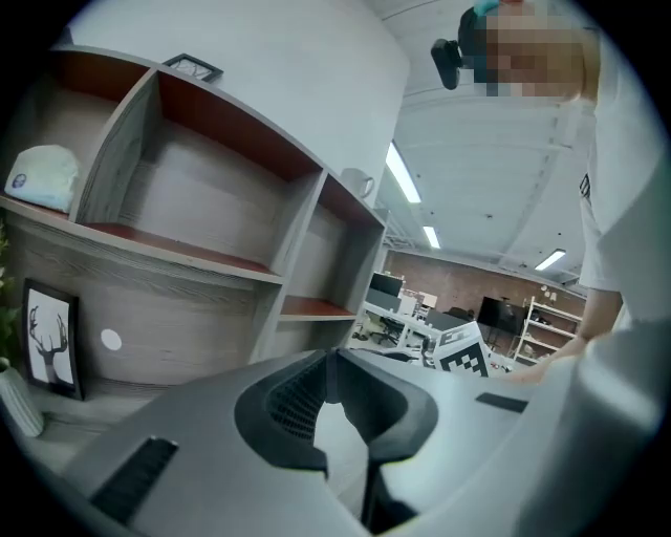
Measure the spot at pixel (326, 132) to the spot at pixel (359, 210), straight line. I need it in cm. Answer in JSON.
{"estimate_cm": 26.3}
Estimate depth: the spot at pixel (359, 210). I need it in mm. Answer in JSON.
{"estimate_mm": 392}
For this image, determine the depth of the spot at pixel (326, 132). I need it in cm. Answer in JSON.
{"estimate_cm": 37.8}
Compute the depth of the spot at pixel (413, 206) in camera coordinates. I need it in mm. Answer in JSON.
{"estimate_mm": 2829}
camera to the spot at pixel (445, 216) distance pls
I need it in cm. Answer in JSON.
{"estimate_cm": 267.6}
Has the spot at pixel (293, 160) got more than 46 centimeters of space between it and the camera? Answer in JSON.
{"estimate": false}
